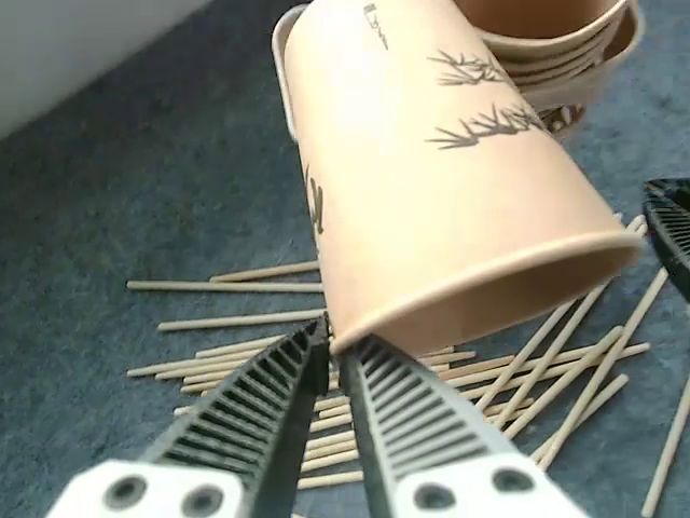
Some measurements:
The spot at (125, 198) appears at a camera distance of 407 mm.
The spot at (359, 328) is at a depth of 107 mm.
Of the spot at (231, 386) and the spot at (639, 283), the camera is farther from the spot at (639, 283).
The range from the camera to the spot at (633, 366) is 305 mm.
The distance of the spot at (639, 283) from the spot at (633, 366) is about 54 mm.
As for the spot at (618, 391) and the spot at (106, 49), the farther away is the spot at (106, 49).
